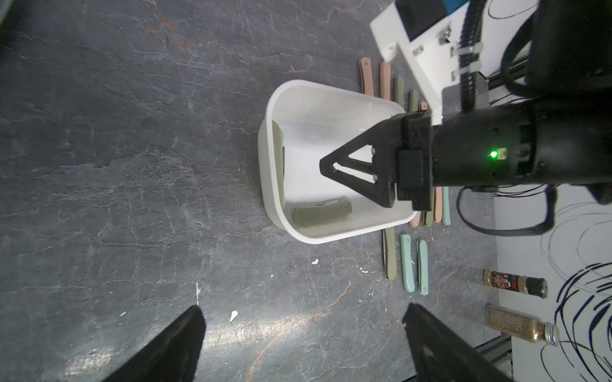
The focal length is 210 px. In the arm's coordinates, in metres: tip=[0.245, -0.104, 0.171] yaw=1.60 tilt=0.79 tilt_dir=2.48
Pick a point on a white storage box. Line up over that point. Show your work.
White storage box: at (319, 114)
Going straight down, the gripper lands at: (222, 257)
Error right in the picture: about 0.117 m
Error up in the picture: about 0.172 m
Picture right, in the arm's axes = (cos(yaw), sin(yaw)) = (cos(1.60), sin(1.60)) = (-0.029, 1.000)
Picture up, in the arm's axes = (-sin(yaw), cos(yaw)) = (-1.000, -0.029)
Move = error right * picture right + error up * picture up = 0.117 * (-0.029, 1.000) + 0.172 * (-1.000, -0.029) = (-0.175, 0.112) m
Target = tip + move = (0.245, -0.104) + (-0.175, 0.112) = (0.070, 0.008) m
Distance to move = sqrt((-0.175)^2 + 0.112^2) = 0.208 m
Already lined up (within 0.02 m)? 0.208 >= 0.02, so no
